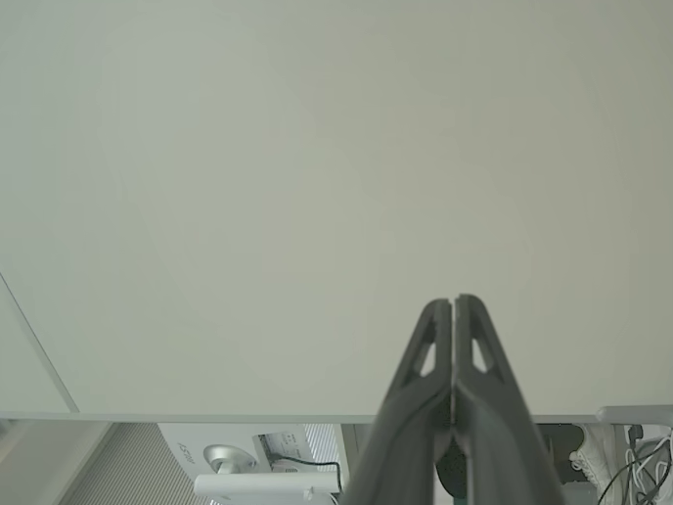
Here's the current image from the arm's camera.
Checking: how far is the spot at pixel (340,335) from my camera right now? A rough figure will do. That's 84 cm.
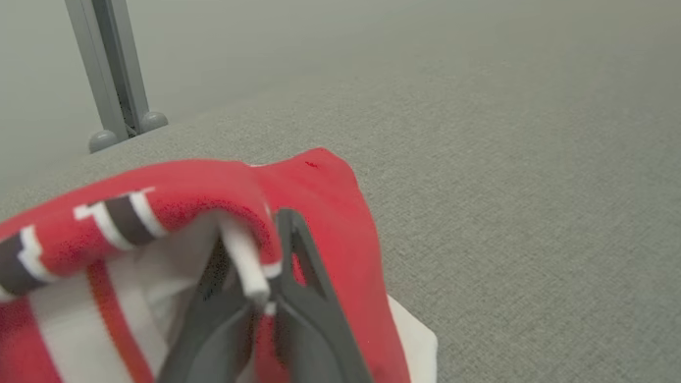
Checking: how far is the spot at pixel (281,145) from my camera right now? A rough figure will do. That's 27 cm.
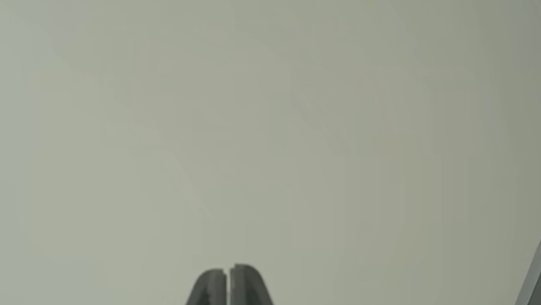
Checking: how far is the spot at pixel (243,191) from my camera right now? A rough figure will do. That's 68 cm.
